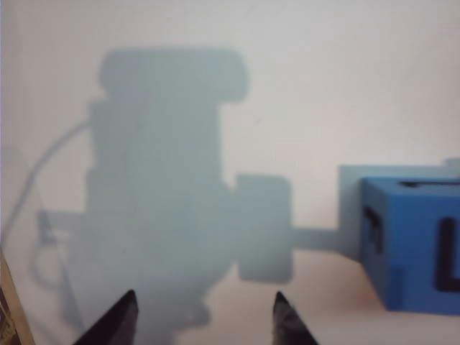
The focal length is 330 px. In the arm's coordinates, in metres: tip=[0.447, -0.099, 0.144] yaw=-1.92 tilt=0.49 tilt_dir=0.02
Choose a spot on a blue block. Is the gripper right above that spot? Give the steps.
Blue block: at (411, 215)
Going straight down, the gripper lands at: (252, 229)
Gap right in the picture ≈ 0.068 m
Gap up in the picture ≈ 0.021 m
Picture right, in the arm's axes = (cos(yaw), sin(yaw)) = (cos(-1.92), sin(-1.92)) = (-0.342, -0.940)
Picture up, in the arm's axes = (-sin(yaw), cos(yaw)) = (0.940, -0.342)
Move = gap right * picture right + gap up * picture up = 0.068 * (-0.342, -0.940) + 0.021 * (0.940, -0.342) = (-0.004, -0.071) m
Goal = tip + move = (0.447, -0.099) + (-0.004, -0.071) = (0.443, -0.170) m
Distance to move = sqrt((-0.004)^2 + (-0.071)^2) = 0.071 m
Lined up (within 0.02 m)? 0.071 >= 0.02, so no
